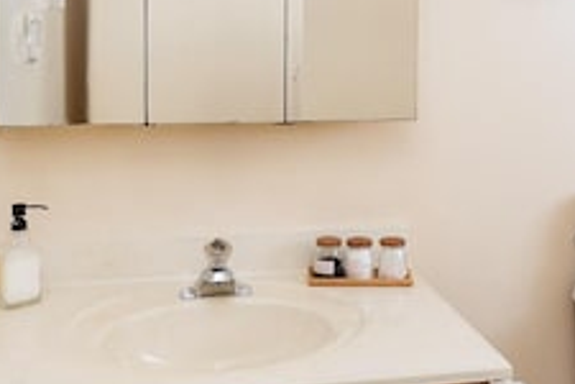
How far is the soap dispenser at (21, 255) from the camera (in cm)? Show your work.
Opposite edges: (22, 201), (18, 307)
Actual size ≈ 20.3 cm
Size in pixels = √((22 − 18)² + (307 − 201)²) = 106 px
Focal length ≈ 890 px
Depth = focal length × actual size / size in pixels = 890 × 20.3 / 106 = 170.4 cm
